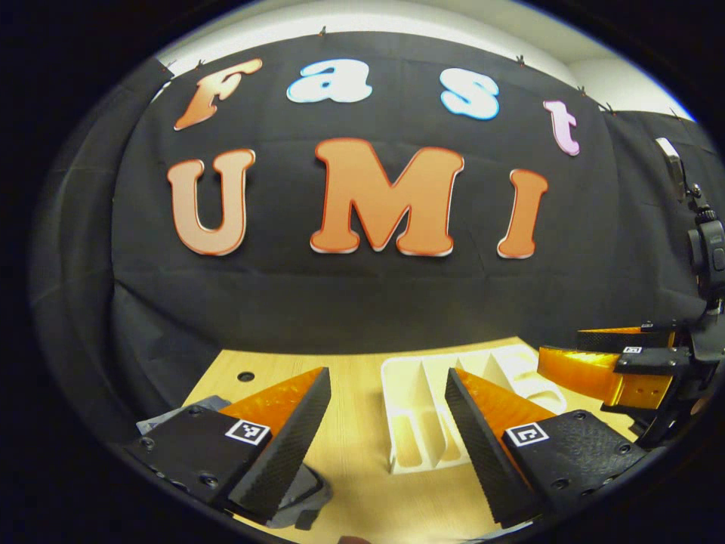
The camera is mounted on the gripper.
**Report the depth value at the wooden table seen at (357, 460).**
12.8 inches

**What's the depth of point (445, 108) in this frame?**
18.5 inches

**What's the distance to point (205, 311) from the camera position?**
24.8 inches

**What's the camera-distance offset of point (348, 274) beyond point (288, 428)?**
21.1 inches

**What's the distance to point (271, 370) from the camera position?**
24.0 inches

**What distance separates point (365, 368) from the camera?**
25.1 inches

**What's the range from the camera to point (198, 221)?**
20.6 inches

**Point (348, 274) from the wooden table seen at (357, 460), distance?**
19.3 inches

